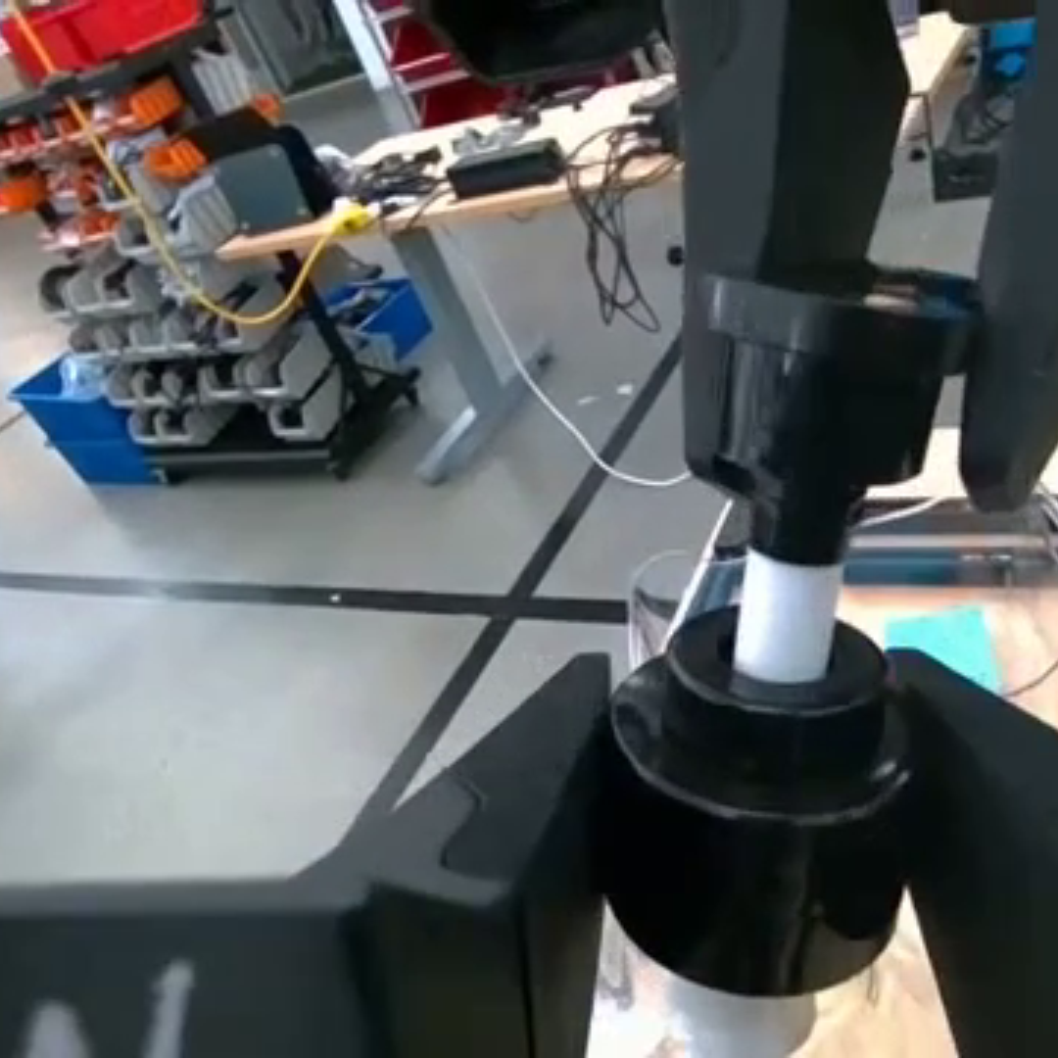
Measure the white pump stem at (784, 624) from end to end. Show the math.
True size ~ 1.1 cm
Opposite edges: (774, 680), (795, 564)
Size in the image = sqrt((795 - 774)**2 + (680 - 564)**2) = 118 px
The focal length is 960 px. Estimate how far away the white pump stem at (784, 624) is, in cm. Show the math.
Depth = focal length * true size / size in the image = 960 * 1.1 / 118 = 8.9 cm
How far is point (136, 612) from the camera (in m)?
2.686
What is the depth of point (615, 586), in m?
2.161
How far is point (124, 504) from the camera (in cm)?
325.9
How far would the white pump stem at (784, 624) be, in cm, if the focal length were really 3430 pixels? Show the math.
Depth = focal length * true size / size in the image = 3430 * 1.1 / 118 = 32.0 cm
